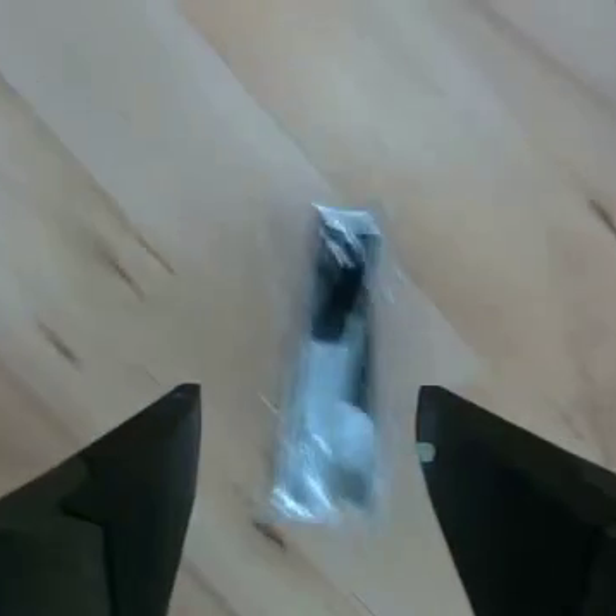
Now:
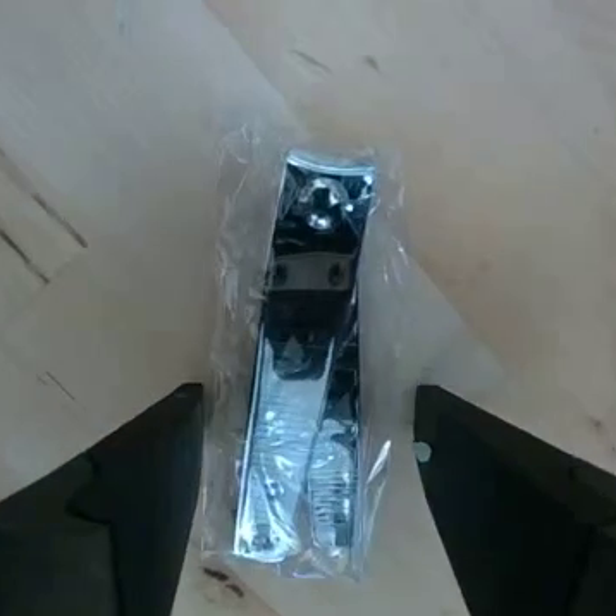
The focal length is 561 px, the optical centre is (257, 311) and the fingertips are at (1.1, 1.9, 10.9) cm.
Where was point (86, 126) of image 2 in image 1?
[179, 189]
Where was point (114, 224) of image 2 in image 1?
[197, 256]
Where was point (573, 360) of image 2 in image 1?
[539, 361]
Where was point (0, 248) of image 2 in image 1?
[112, 275]
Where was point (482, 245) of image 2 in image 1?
[462, 271]
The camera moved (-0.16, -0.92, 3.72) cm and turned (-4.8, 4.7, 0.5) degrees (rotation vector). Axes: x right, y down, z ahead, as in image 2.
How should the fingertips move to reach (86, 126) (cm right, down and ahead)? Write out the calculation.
In image 1: (179, 189)
Lens distortion: small
With the camera's turn undone = (179, 189) rotated by (4.8, -4.7, -0.5) degrees = (128, 137)
Parallax in x = 128 - 86 = 42 px
Pixels from centre = 128 - 257 = -129 px
Depth = (focal length · move right - pixels from centre · move ahead) / parallax = (561 · (-0.16) - (-129) · 3.72) / 42 = (-89.76 - (-479.88)) / 42 = 390.12 / 42 = 9.3 cm
Right of the camera = (x - centre x) · depth / focal length = (86 - 257) · 9.3 / 561 = -2.8 cm
Down from the camera = (y - centre y) · depth / focal length = (126 - 311) · 9.3 / 561 = -3.1 cm
Offset = (right, down, depth) - fingertips = (-2.8, -3.1, 9.3) - (1.1, 1.9, 10.9) = (-3.9, -5.0, -1.6) cm
Would the fingertips close on that exact spot? no
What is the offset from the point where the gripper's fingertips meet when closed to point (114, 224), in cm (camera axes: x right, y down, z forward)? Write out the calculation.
In image 1: (197, 256)
Lens distortion: small
With the camera's turn undone = (197, 256) rotated by (4.8, -4.7, -0.5) degrees = (148, 208)
Parallax in x = 148 - 114 = 34 px
Pixels from centre = 148 - 257 = -109 px
Depth = (focal length · move right - pixels from centre · move ahead) / parallax = (561 · (-0.16) - (-109) · 3.72) / 34 = (-89.76 - (-405.48)) / 34 = 315.72 / 34 = 9.3 cm
Right of the camera = (x - centre x) · depth / focal length = (114 - 257) · 9.3 / 561 = -2.4 cm
Down from the camera = (y - centre y) · depth / focal length = (224 - 311) · 9.3 / 561 = -1.4 cm
Offset = (right, down, depth) - fingertips = (-2.4, -1.4, 9.3) - (1.1, 1.9, 10.9) = (-3.5, -3.3, -1.6) cm
Would the fingertips close on that exact spot? no
